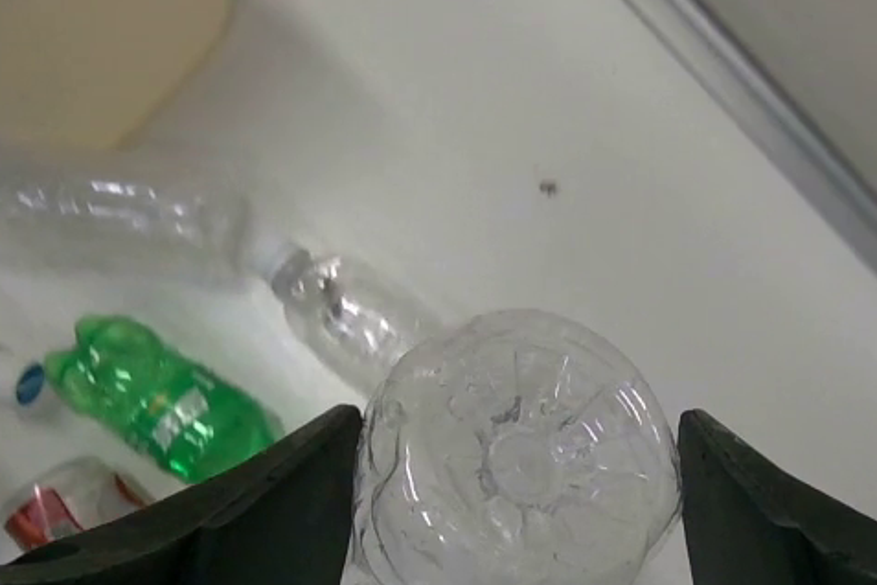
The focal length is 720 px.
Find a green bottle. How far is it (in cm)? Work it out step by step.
Position in the image: (190, 420)
Edges: (130, 445), (188, 360)
Size in pixels = √((188 − 130)² + (445 − 360)²) = 103 px
True size ≈ 5.5 cm
Depth = focal length × true size / size in pixels = 720 × 5.5 / 103 = 38.4 cm
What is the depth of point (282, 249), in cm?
43.5
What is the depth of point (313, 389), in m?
0.462
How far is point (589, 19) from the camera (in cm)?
54.3
